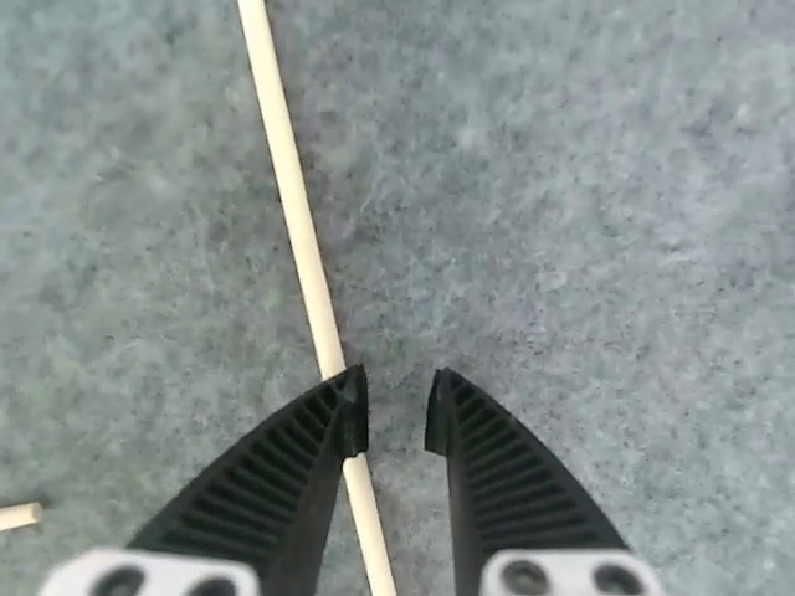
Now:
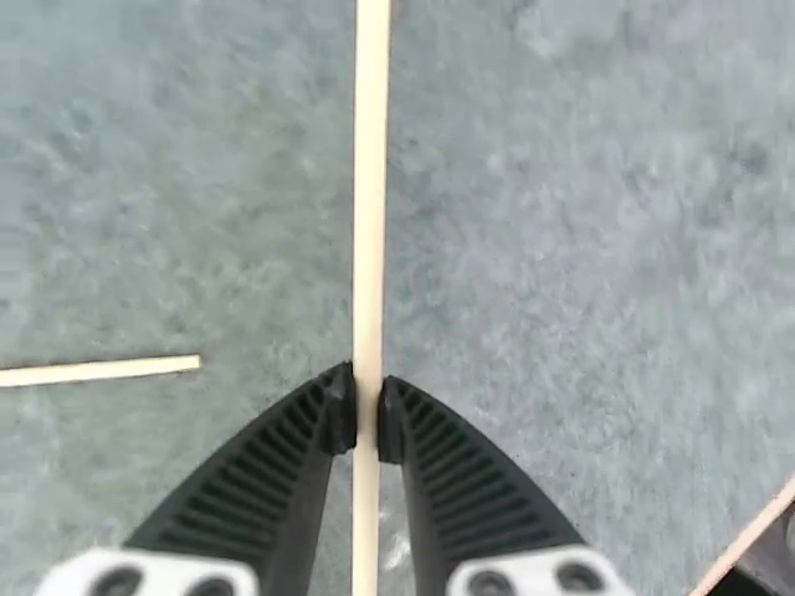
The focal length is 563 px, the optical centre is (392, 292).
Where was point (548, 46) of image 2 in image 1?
out of view
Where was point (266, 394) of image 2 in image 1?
hidden
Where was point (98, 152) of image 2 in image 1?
out of view
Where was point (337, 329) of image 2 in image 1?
hidden
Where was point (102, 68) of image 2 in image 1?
out of view
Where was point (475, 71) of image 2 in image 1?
out of view
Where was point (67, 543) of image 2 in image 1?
out of view
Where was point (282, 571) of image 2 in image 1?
on the gripper
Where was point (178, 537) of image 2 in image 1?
on the gripper
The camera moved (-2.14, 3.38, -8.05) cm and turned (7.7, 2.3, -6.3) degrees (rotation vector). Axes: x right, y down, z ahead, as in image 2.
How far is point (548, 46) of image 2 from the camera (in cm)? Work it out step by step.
Same point in image 1: out of view, so can't triangulate
Depth ≈ 21.0 cm
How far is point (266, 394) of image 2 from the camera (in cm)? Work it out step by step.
Same point in image 1: hidden, so can't triangulate
Depth ≈ 20.1 cm
